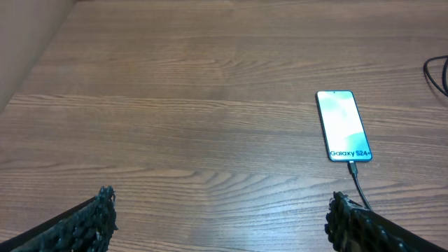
Prompt: Tell me how wide the phone @ (x=344, y=134) is. Answer in inches.
Response: 3.1

Prompt: Range to the phone @ (x=344, y=134)? Answer in inches.
Response: 17.0

